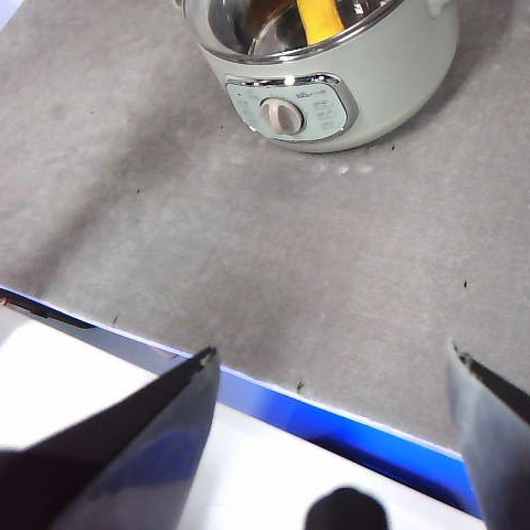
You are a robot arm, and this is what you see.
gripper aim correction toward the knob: Left: 4.8 centimetres / up: 3.2 centimetres
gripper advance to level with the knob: 34.8 centimetres
